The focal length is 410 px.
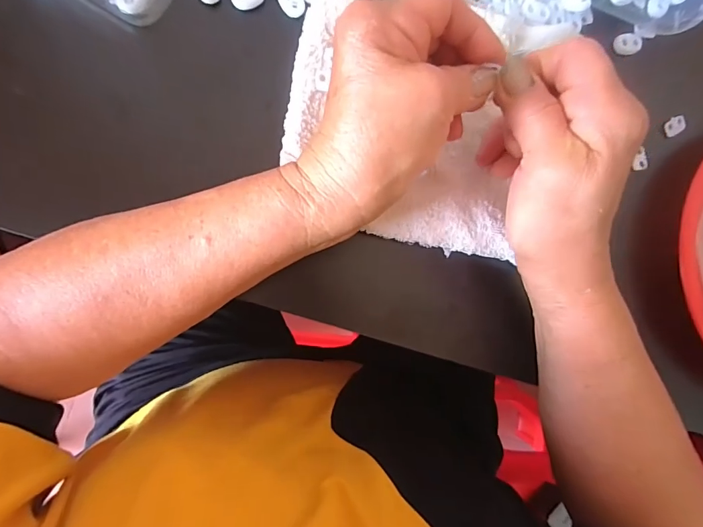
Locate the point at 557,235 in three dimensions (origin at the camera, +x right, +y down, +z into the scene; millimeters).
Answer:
(100, -13, 199)

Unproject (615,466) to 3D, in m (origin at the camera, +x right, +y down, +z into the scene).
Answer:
(0.156, 0.121, 0.243)

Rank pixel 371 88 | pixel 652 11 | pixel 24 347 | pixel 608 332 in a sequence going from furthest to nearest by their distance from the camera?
pixel 652 11 → pixel 608 332 → pixel 24 347 → pixel 371 88

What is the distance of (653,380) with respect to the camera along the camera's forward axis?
24.7cm

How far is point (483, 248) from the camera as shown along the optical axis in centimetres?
27.9

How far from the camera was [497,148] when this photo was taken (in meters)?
0.25

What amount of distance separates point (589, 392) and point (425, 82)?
0.20 m

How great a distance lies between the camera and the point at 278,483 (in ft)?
0.71

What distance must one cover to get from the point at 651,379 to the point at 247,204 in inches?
9.98

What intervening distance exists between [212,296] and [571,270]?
0.18 metres

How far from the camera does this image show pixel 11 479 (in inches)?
7.02

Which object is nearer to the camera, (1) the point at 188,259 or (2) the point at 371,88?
(2) the point at 371,88

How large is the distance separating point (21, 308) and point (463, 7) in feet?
0.82

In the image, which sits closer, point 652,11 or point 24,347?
point 24,347

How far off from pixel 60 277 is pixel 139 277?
37mm

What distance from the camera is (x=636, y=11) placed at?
0.32 metres

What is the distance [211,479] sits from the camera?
204 mm

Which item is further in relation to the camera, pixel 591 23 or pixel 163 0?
pixel 591 23

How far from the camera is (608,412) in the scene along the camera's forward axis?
0.777 feet

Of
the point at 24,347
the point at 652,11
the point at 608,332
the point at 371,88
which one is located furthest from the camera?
the point at 652,11

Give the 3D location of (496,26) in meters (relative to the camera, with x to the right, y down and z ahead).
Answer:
(0.101, -0.166, 0.287)

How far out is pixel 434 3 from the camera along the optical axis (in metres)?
0.18

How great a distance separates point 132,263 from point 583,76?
0.23m
